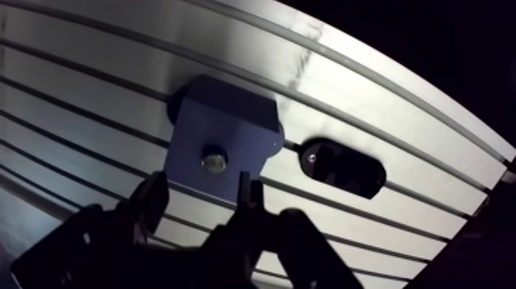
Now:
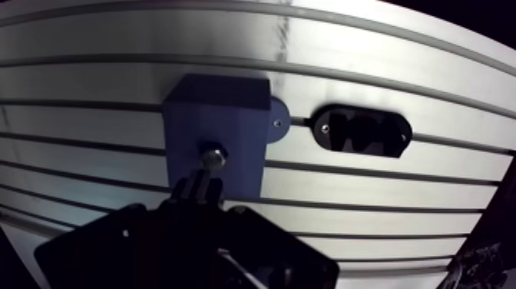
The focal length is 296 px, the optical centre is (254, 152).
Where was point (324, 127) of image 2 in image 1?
[311, 156]
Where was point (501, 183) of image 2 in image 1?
[450, 240]
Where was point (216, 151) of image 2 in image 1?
[219, 156]
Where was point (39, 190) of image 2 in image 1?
[15, 142]
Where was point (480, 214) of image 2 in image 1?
[425, 264]
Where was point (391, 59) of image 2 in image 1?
[386, 112]
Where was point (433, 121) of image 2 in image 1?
[406, 173]
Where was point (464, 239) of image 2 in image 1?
[406, 283]
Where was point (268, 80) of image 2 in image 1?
[275, 101]
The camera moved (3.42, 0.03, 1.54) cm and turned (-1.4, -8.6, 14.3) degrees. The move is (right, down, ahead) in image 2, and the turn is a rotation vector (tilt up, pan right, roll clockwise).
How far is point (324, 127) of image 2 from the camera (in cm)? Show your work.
Same point in image 1: (311, 156)
Lens distortion: small
Corrected for the turn = (311, 156) rotated by (1.4, 8.6, -14.3) degrees = (357, 128)
Parallax in x = 357 - 324 = 33 px
Pixels from centre = 357 - 254 = 103 px
Depth = (focal length * move right - pixels from centre * move ahead) / parallax = (296 * 3.42 - 103 * 1.54) / 33 = (1012.32 - 158.62) / 33 = 853.7 / 33 = 25.9 cm
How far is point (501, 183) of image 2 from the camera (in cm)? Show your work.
Same point in image 1: (450, 240)
Lens distortion: too large to triangulate
Depth ~ 30.5 cm
